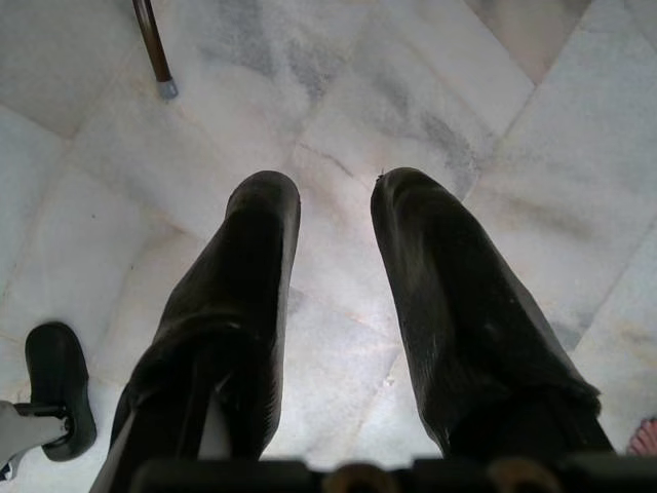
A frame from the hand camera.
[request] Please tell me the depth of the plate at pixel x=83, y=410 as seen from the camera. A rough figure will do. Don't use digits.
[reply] Plate not found
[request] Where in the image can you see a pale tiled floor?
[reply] x=431, y=91
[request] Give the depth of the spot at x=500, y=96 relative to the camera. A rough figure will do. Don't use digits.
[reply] Seventy centimetres
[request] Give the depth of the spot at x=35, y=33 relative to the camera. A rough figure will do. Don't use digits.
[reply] Sixty centimetres
